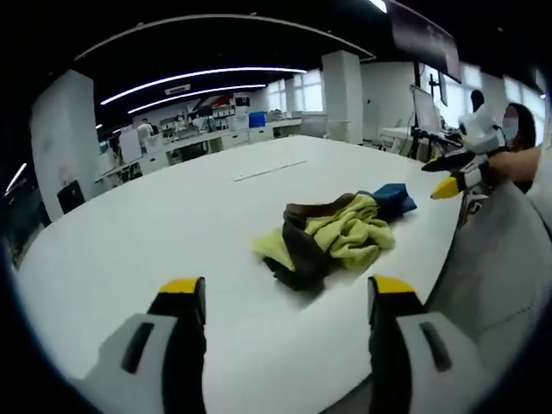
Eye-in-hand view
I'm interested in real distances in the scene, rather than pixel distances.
The direct distance between point (330, 341) and point (277, 273) works out to 4.6 in.
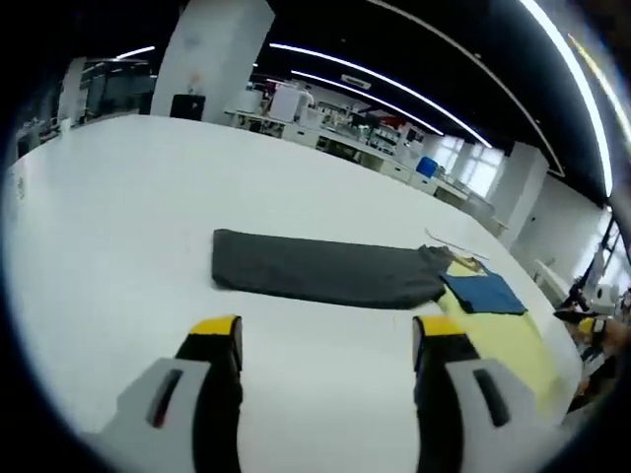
The direct distance between point (182, 299) and point (243, 107) works out to 97.5 in.
